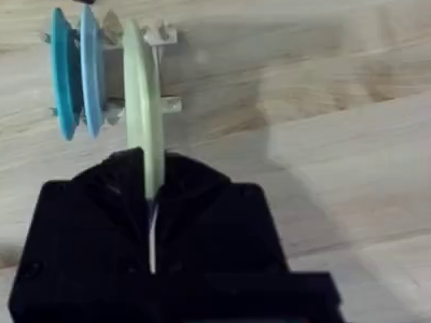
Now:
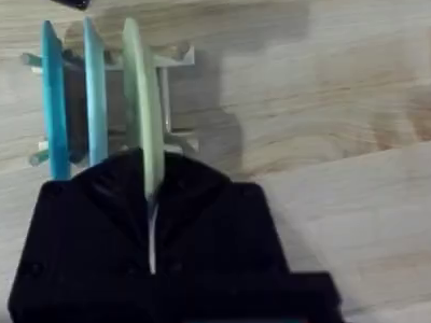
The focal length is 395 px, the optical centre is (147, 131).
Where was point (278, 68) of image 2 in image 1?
[248, 44]
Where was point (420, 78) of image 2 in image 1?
[370, 48]
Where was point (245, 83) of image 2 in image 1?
[220, 57]
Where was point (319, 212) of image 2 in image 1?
[287, 163]
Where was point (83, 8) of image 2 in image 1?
[91, 2]
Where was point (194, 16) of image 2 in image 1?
[178, 5]
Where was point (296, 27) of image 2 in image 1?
[262, 10]
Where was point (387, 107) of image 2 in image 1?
[342, 73]
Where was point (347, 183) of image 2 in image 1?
[310, 138]
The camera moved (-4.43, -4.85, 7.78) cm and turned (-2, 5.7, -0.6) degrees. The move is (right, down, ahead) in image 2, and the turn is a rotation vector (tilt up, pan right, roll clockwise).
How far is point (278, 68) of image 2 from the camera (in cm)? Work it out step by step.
In image 1: (248, 44)
Lens distortion: small
Without the rotation = (248, 44) rotated by (2, -5.7, 0.6) degrees = (209, 32)
Parallax in x = 209 - 278 = -69 px
Pixels from centre = 209 - 147 = 62 px
Depth = (focal length · move right - pixels from centre · move ahead) / parallax = (395 · (-4.43) - 62 · 7.78) / (-69) = (-1749.85 - 482.36) / (-69) = -2232.21 / (-69) = 32.4 cm
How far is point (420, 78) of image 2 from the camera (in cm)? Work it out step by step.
In image 1: (370, 48)
Lens distortion: small
Without the rotation = (370, 48) rotated by (2, -5.7, 0.6) degrees = (323, 40)
Parallax in x = 323 - 420 = -97 px
Pixels from centre = 323 - 147 = 176 px
Depth = (focal length · move right - pixels from centre · move ahead) / parallax = (395 · (-4.43) - 176 · 7.78) / (-97) = (-1749.85 - 1369.28) / (-97) = -3119.13 / (-97) = 32.2 cm
